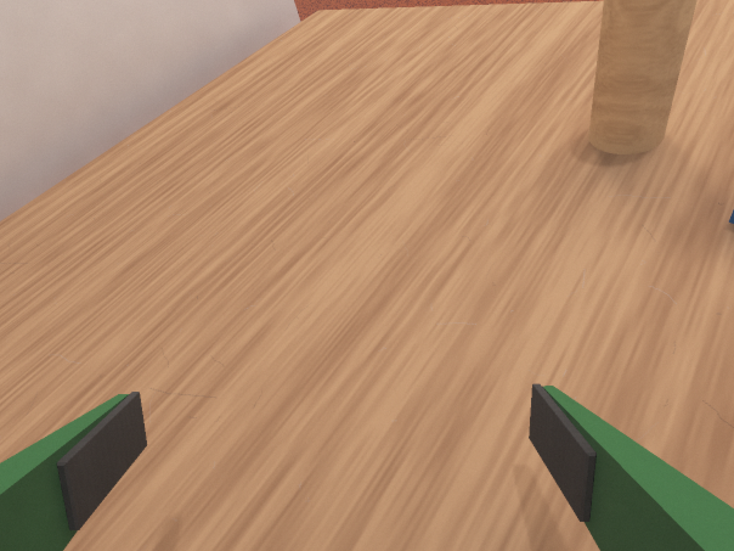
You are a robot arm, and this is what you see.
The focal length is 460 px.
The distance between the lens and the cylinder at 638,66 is 8.3 in.
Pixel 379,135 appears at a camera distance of 12.4 in.
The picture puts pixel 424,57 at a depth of 15.2 in.
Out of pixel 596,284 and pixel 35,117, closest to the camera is pixel 596,284.
